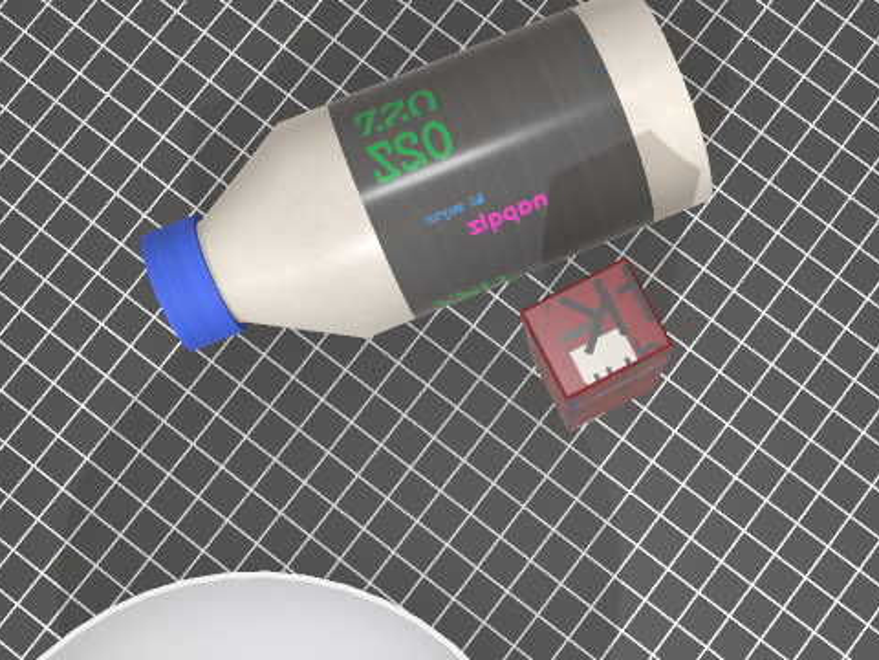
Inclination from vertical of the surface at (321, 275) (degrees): 46
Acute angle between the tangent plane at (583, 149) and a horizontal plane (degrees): 25
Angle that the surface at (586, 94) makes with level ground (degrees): 2
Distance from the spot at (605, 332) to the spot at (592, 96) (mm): 63
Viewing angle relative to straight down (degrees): 10
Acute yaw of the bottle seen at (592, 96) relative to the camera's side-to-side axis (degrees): 21
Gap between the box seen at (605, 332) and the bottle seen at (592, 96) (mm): 15
